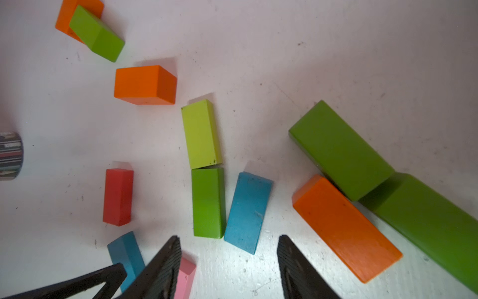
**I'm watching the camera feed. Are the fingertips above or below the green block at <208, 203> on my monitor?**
below

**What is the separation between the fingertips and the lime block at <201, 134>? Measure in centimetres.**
9.6 centimetres

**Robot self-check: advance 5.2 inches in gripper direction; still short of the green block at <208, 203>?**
no

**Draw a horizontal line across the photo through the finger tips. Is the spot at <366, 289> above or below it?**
below

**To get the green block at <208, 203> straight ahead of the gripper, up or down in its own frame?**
down

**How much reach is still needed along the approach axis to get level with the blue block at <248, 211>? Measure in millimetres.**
46 millimetres

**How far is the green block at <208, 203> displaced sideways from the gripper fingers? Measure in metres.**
left: 0.022 metres

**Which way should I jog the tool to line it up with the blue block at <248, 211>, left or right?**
right

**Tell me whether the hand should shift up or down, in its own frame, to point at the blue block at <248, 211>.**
down

